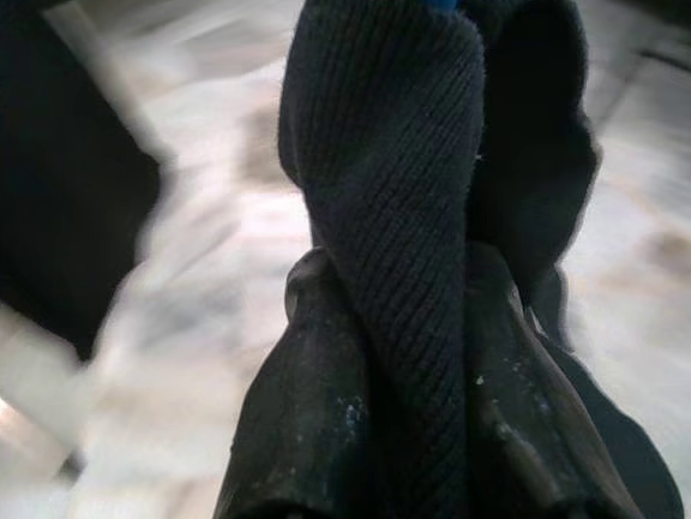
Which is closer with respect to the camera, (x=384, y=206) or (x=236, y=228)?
(x=384, y=206)

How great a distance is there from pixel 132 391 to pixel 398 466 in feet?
2.81

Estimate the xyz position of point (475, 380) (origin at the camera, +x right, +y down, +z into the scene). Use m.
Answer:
(0.016, 0.015, 0.057)

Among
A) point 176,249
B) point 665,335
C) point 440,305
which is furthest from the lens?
point 176,249

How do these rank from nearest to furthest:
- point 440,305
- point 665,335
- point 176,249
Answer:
1. point 440,305
2. point 665,335
3. point 176,249

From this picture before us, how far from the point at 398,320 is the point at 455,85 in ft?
0.10

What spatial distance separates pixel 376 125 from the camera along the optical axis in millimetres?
63

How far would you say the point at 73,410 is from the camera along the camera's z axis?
0.80 m

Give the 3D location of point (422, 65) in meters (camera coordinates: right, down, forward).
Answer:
(0.010, -0.025, 0.060)

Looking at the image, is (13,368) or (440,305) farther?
(13,368)

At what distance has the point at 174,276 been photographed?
3.010 ft

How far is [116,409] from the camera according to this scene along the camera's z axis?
31.41 inches

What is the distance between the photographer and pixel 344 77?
63 mm

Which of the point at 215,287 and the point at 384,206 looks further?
the point at 215,287

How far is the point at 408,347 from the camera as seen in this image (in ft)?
0.20

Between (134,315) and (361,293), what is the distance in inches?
35.90

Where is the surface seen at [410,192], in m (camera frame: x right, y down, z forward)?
(0.008, -0.009, 0.061)

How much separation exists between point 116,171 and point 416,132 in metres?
0.82

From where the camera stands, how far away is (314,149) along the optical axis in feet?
0.22

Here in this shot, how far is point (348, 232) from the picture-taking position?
6.5cm

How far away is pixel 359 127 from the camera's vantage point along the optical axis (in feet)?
0.21

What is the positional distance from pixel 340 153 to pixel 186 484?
0.79 meters

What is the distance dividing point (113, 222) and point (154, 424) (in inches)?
13.07
